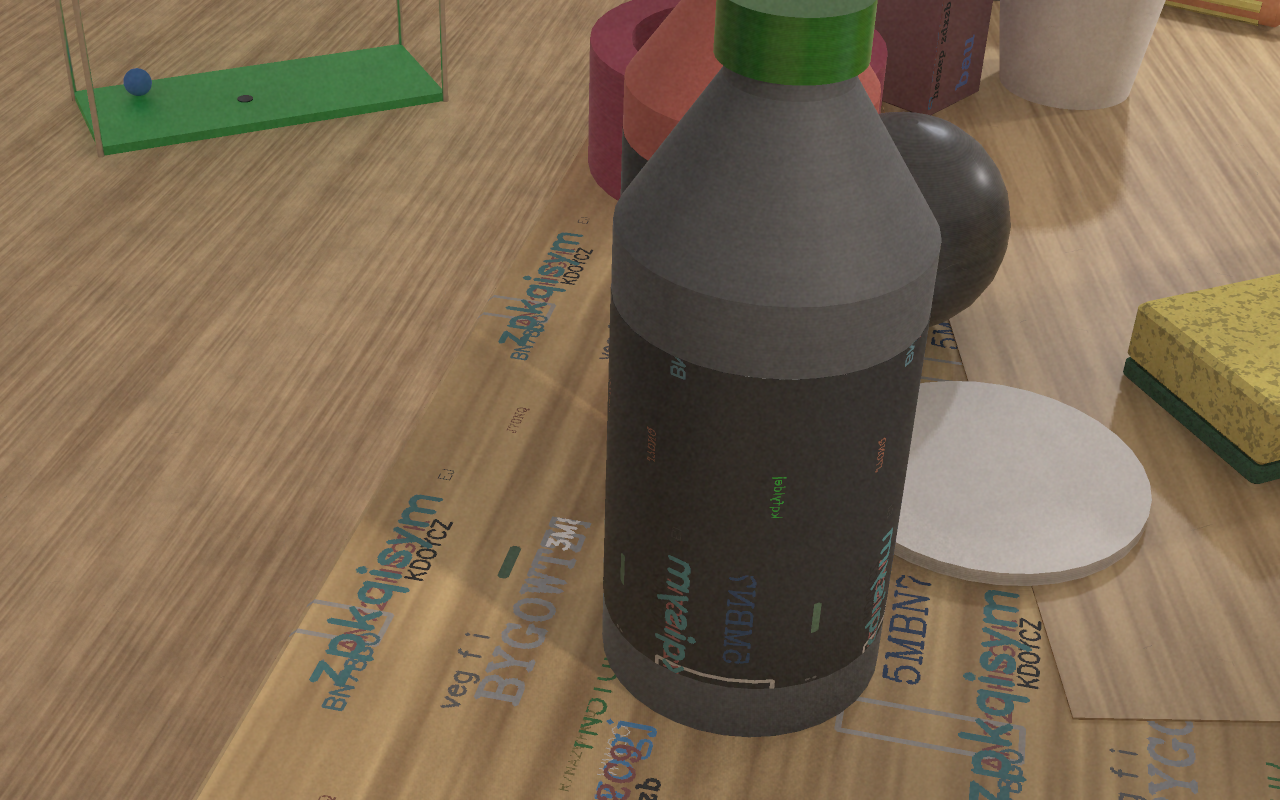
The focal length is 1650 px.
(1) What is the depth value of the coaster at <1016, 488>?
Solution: 17.5 inches
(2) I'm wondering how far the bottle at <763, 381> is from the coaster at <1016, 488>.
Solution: 5.9 inches
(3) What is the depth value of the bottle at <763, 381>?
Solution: 12.5 inches
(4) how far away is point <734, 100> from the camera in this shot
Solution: 12.2 inches
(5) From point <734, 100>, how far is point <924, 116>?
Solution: 7.7 inches
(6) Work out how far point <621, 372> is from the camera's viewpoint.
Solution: 13.4 inches
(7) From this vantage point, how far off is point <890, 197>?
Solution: 12.4 inches
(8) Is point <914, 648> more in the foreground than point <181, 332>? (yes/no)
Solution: yes
